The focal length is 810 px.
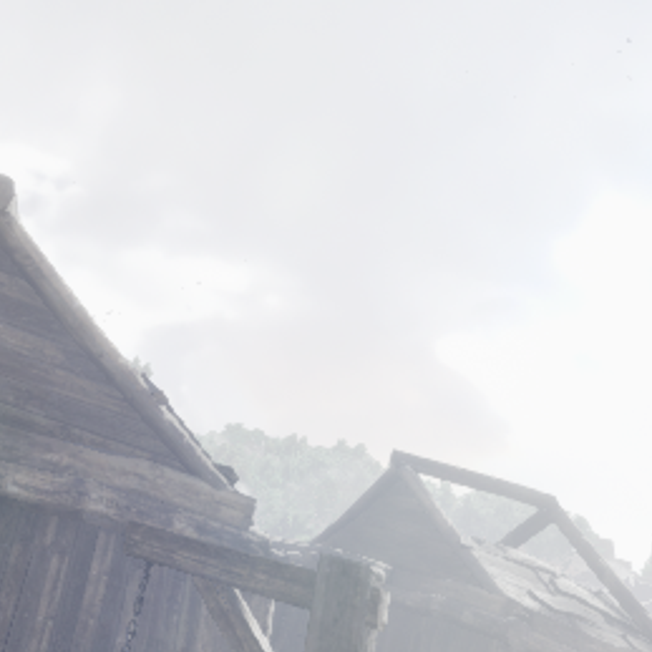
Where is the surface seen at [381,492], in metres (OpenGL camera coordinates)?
(1.26, -4.29, -24.27)

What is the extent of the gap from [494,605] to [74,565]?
39.3 feet

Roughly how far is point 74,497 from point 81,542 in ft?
1.72

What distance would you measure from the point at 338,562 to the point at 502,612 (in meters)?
15.7

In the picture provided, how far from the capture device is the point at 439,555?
21.7 m

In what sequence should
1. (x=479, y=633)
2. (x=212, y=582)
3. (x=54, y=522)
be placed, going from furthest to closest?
(x=479, y=633) > (x=54, y=522) > (x=212, y=582)

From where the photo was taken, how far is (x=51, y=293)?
33.1 feet

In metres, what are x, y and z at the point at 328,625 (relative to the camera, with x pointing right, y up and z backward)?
(-0.05, -1.48, -4.64)

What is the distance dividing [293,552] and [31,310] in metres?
15.1

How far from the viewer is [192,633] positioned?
10403 millimetres

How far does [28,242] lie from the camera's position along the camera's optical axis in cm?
996

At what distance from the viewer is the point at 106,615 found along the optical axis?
9.99 m

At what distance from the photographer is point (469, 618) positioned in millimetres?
19912

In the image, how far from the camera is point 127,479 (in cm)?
1039

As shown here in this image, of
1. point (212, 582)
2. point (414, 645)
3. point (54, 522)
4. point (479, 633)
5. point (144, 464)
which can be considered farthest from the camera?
point (414, 645)

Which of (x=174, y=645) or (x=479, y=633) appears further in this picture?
(x=479, y=633)

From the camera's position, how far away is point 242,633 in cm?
483

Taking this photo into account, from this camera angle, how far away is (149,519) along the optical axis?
10.3 metres

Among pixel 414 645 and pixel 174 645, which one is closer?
pixel 174 645

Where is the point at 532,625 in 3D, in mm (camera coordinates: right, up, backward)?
(4002, -5882, -19383)

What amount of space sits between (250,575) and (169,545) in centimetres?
54

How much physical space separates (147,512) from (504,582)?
12.1 m

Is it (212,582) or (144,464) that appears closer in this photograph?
(212,582)
